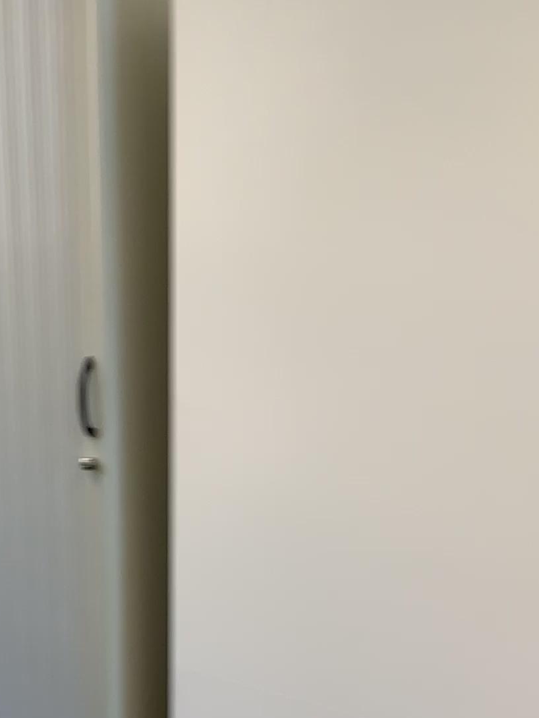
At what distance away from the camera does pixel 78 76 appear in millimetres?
1821

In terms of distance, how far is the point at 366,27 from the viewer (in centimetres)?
160

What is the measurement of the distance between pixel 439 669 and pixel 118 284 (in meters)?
0.88

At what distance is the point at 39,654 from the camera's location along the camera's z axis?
214cm

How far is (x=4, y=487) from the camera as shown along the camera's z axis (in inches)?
82.6

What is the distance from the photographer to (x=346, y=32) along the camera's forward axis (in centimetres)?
162

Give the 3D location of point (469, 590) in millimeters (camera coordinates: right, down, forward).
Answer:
(321, 372, 1689)

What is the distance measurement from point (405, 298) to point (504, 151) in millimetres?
261

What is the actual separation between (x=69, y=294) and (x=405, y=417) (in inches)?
25.9

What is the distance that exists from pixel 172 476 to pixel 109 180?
54 cm

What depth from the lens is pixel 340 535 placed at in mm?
1773

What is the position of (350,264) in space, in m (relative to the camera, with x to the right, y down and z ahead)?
(0.13, -0.15, 1.68)

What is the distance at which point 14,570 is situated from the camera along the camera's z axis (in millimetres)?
2128

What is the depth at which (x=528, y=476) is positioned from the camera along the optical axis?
161 centimetres

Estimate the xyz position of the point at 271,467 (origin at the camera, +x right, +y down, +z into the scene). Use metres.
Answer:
(0.00, 0.19, 1.81)

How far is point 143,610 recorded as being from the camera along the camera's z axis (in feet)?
7.03
